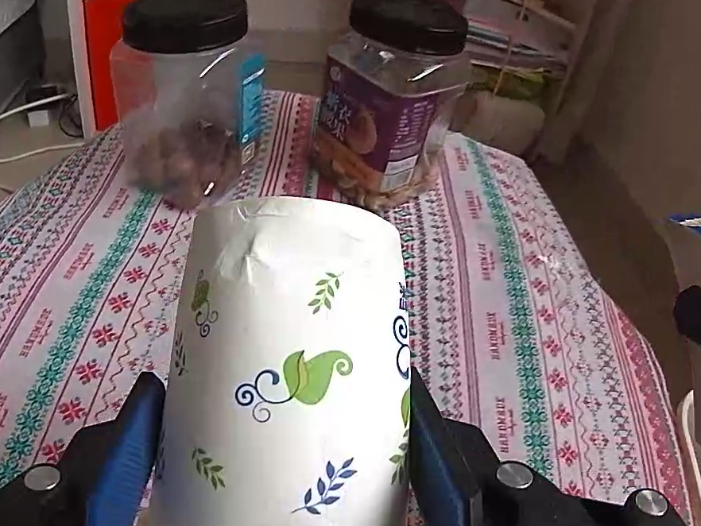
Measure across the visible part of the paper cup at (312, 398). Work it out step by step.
Physical size ≈ 5.2 cm
Endpoints: (165, 398), (407, 398)
Size in pixels = 407 - 165 = 242 px
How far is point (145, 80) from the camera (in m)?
0.322
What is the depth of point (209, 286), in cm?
10.1
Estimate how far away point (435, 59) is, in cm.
32.2
